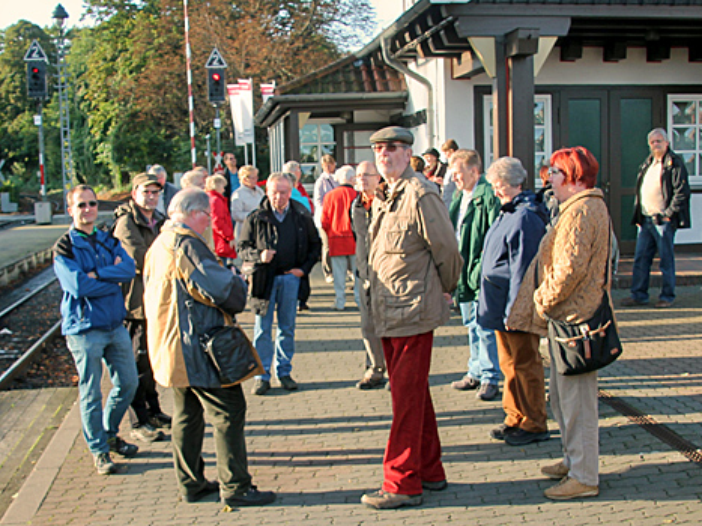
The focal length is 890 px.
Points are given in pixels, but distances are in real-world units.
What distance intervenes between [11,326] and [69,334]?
8.56 metres

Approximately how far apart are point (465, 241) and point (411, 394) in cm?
220

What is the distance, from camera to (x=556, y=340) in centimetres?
477

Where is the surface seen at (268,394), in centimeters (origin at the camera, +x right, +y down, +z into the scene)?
(-69, 110, 734)

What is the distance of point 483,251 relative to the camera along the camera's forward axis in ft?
20.2

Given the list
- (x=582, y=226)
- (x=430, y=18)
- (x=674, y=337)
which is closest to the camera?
(x=582, y=226)

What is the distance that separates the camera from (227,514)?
4775 mm

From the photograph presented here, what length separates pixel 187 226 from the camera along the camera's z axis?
477 centimetres

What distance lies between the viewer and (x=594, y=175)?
481 cm

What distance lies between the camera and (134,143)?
5712 centimetres

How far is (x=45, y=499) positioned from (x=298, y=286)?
9.67ft

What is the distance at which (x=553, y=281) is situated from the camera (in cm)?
467

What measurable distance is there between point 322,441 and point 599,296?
2244 millimetres

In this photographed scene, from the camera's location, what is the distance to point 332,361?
8.54 meters

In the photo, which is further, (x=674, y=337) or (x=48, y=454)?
(x=674, y=337)

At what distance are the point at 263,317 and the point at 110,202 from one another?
4645cm

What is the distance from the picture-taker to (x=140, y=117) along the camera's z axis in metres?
49.6

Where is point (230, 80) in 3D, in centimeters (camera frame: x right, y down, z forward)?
(-600, -908, 4418)

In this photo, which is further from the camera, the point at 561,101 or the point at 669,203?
the point at 561,101

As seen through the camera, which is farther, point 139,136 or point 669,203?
point 139,136

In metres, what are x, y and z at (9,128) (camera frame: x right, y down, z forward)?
(-29.99, -11.82, 77.21)

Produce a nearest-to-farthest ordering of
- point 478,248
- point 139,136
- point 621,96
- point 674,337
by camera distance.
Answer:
point 478,248
point 674,337
point 621,96
point 139,136

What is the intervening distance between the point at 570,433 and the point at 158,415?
3.20m
